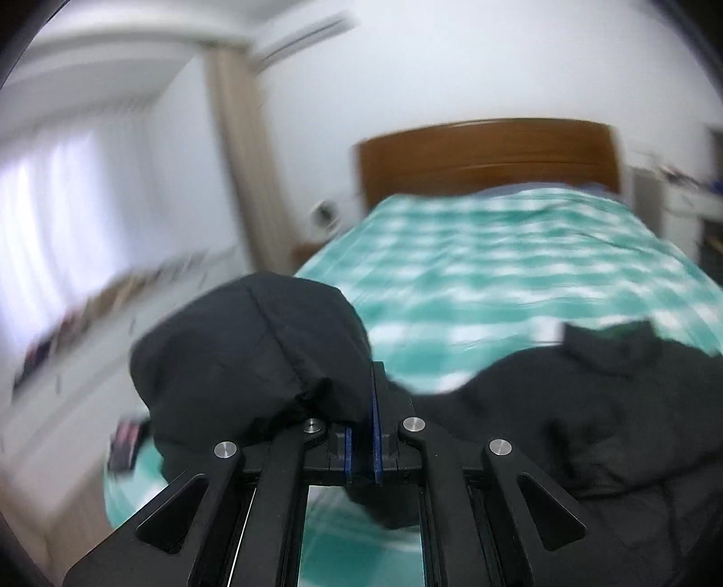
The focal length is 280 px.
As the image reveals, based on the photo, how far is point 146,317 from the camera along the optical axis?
1281 millimetres

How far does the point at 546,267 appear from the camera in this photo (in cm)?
72.7

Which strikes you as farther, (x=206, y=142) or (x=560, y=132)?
(x=206, y=142)

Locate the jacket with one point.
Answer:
(588, 407)

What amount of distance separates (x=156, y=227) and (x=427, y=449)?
256.6 cm

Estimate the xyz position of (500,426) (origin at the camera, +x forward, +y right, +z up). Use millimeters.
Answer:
(271, 166, -149)

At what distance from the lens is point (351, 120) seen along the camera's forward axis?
1.721 meters

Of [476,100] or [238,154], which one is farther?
[238,154]

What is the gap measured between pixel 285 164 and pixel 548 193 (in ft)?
6.407

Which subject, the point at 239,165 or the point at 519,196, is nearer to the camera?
the point at 519,196

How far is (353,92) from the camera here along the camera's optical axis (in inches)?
63.36

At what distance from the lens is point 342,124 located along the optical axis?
5.772 feet

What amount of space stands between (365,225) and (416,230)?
0.973 feet

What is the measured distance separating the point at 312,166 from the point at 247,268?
95.8 centimetres

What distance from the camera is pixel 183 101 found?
1517 millimetres

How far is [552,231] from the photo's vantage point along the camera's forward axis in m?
1.006

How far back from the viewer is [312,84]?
1.668m

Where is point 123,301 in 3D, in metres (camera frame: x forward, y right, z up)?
(1.181, -1.353, -0.015)
